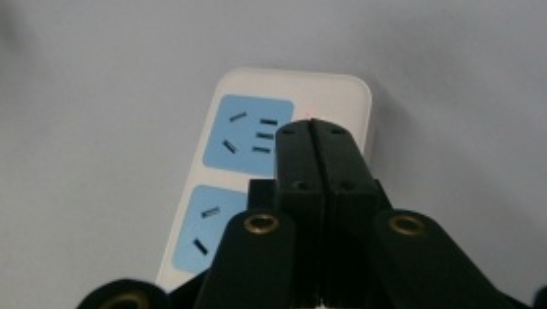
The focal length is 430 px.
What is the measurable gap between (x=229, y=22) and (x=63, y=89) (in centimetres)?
11.2

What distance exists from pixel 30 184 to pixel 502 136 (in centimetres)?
24.3

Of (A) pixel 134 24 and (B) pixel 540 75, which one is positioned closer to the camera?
(B) pixel 540 75

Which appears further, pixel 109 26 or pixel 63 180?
pixel 109 26

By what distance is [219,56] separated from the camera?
235mm

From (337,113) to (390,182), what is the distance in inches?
1.58

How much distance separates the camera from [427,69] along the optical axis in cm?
19.9

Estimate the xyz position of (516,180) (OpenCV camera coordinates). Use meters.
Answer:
(0.097, 0.010, 0.173)

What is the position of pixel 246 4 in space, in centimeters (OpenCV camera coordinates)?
(-1.6, -8.7, 24.3)

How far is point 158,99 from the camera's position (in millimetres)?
236

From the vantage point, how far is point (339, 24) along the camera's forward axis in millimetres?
220

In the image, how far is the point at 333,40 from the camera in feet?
0.716

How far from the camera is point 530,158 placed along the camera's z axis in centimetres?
17.4

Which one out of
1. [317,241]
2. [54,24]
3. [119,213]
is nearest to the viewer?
[317,241]

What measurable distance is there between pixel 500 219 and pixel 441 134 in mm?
41

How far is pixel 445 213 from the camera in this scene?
176 millimetres

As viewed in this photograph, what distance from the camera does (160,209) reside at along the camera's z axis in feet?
0.697

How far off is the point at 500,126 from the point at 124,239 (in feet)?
0.590

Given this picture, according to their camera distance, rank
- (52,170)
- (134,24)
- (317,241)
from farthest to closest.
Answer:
(134,24) > (52,170) > (317,241)

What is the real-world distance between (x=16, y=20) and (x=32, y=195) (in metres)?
0.143

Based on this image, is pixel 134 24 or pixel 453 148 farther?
pixel 134 24

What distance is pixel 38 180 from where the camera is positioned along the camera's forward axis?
24.1 centimetres

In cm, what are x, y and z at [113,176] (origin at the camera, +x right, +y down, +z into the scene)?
(-8.5, 1.1, 22.7)
